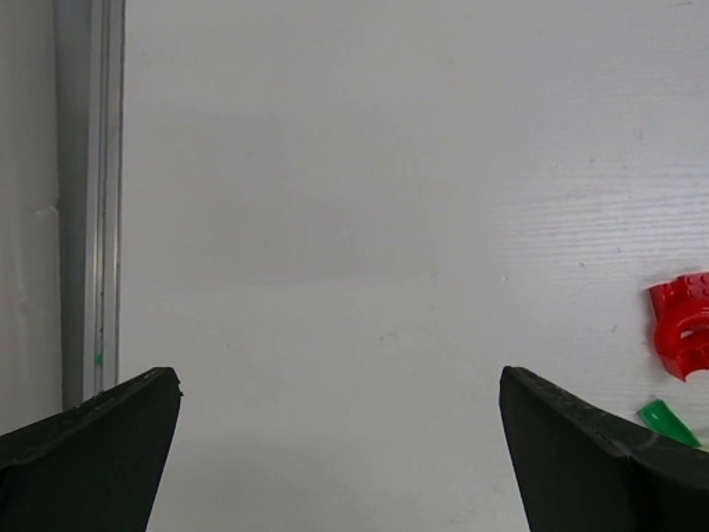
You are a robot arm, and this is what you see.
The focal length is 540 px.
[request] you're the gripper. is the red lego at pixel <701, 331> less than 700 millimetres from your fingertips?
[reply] yes
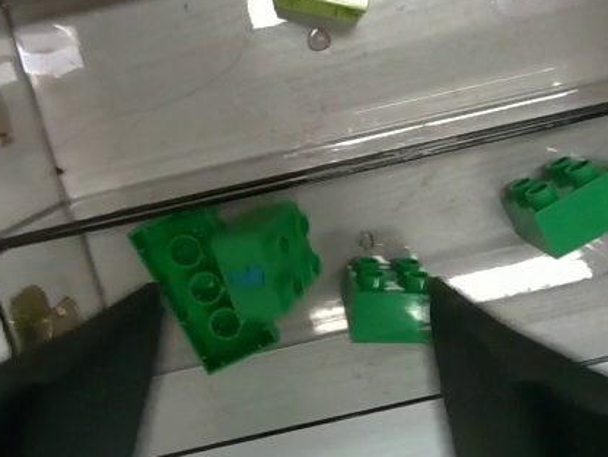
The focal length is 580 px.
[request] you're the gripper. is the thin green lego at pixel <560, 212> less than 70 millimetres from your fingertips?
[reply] no
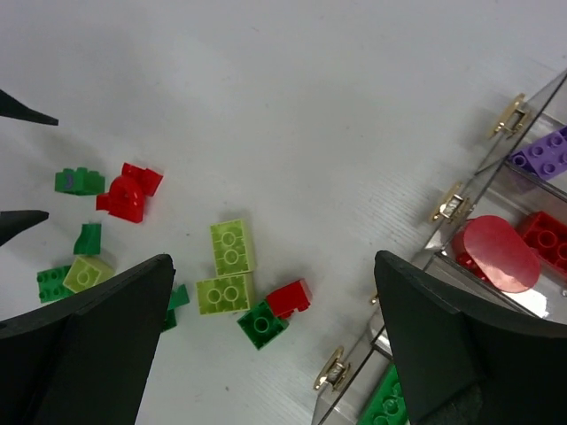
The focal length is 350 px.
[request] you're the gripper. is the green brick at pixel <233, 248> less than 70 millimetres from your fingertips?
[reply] no
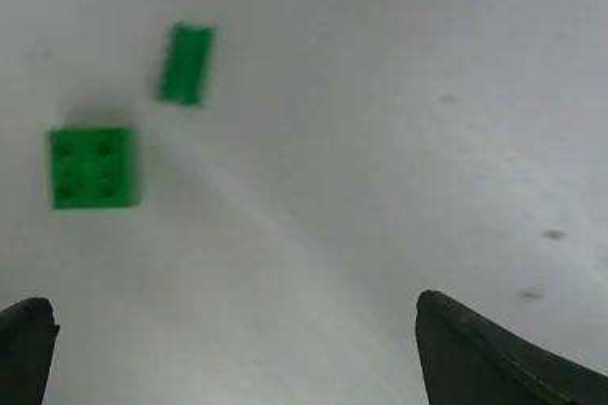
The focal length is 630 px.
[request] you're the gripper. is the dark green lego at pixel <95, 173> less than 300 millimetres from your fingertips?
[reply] yes
